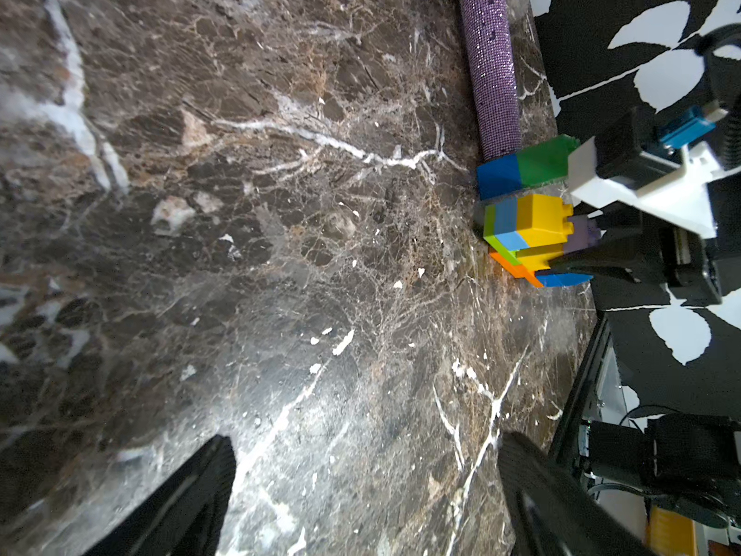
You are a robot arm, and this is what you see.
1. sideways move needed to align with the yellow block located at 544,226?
14.8 centimeters right
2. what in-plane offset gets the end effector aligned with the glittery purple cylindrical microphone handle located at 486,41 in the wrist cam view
11.8 centimeters right, 13.5 centimeters up
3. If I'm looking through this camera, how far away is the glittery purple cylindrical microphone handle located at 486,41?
approximately 29.4 centimeters
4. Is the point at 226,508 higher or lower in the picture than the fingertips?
lower
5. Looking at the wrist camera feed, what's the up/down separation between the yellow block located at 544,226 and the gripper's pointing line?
0.3 centimeters up
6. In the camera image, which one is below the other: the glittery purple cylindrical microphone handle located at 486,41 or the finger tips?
the finger tips
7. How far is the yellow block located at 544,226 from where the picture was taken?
approximately 25.3 centimeters
